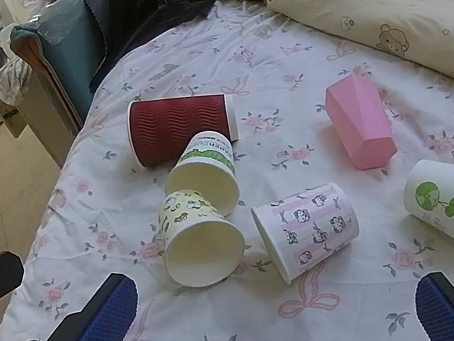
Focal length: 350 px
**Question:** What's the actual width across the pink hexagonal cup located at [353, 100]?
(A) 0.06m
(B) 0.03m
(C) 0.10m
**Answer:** (A)

